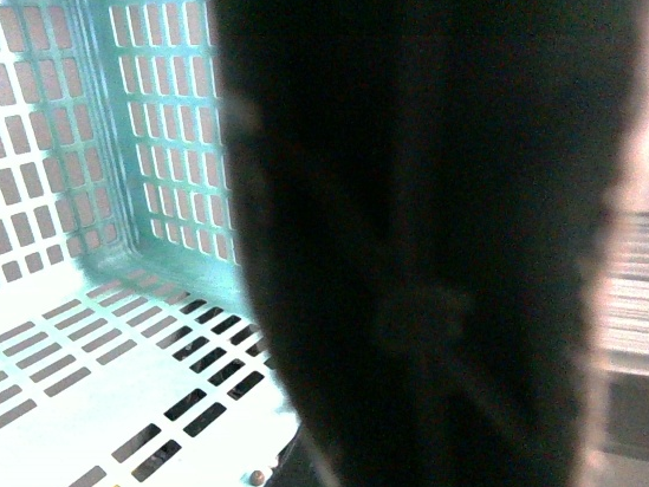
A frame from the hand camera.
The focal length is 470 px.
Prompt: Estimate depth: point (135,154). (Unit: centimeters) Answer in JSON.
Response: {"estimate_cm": 31.4}

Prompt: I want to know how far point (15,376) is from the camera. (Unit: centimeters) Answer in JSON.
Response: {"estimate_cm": 25.8}

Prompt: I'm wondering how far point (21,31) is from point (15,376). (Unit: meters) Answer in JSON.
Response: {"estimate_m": 0.191}

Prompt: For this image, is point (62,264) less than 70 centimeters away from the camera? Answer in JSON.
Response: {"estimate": true}

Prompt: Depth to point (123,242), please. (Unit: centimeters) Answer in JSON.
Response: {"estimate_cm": 34.1}

